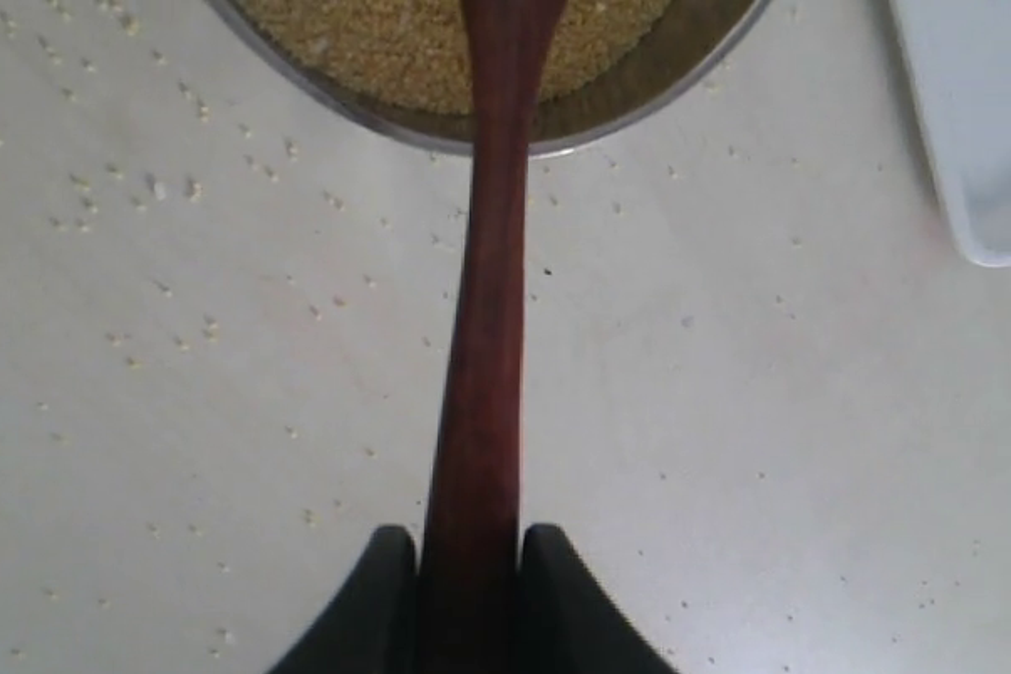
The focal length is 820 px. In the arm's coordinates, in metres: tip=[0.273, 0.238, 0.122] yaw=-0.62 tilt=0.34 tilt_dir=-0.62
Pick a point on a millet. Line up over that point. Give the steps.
Millet: pixel (393, 41)
Spot straight below the gripper: (467, 586)
Offset right in the picture ≈ 0.010 m (as if seen from straight overhead; perspective puts the point's pixel left of the landing spot)
Offset up in the picture ≈ 0.075 m
Picture right, in the arm's axes = (cos(yaw), sin(yaw)) = (cos(-0.62), sin(-0.62)) = (0.814, -0.581)
Picture up, in the arm's axes = (-sin(yaw), cos(yaw)) = (0.581, 0.814)
Move = offset right × picture right + offset up × picture up = 0.010 × (0.814, -0.581) + 0.075 × (0.581, 0.814) = (0.052, 0.055) m
Goal = tip + move = (0.273, 0.238) + (0.052, 0.055) = (0.325, 0.293) m
Distance to move = √(0.052² + 0.055²) = 0.076 m
Lined up before moving (within 0.02 m)? 0.076 ≥ 0.02, so no
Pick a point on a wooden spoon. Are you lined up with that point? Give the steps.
Wooden spoon: pixel (483, 336)
Spot straight below the gripper: (467, 586)
Offset right in the picture ≈ 0.002 m
Offset up in the picture ≈ 0.037 m
Picture right, in the arm's axes = (cos(yaw), sin(yaw)) = (cos(-0.62), sin(-0.62)) = (0.814, -0.581)
Picture up, in the arm's axes = (-sin(yaw), cos(yaw)) = (0.581, 0.814)
Move = offset right × picture right + offset up × picture up = 0.002 × (0.814, -0.581) + 0.037 × (0.581, 0.814) = (0.023, 0.029) m
Goal = tip + move = (0.273, 0.238) + (0.023, 0.029) = (0.296, 0.267) m
Distance to move = √(0.023² + 0.029²) = 0.037 m
Lined up (within 0.02 m)? 0.037 ≥ 0.02, so no
